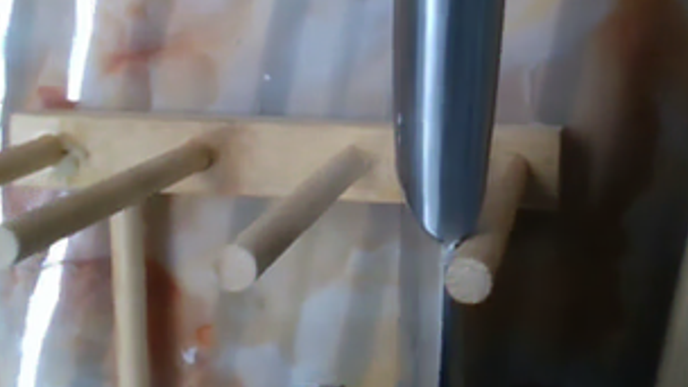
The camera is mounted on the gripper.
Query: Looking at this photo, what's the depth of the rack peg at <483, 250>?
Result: About 7.5 inches.
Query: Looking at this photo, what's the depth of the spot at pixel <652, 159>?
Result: About 10.7 inches.
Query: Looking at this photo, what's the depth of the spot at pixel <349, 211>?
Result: About 11.7 inches.
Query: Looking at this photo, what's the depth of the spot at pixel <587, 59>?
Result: About 10.7 inches.
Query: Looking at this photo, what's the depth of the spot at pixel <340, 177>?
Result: About 10.1 inches.
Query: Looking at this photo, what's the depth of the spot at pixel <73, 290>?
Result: About 12.8 inches.
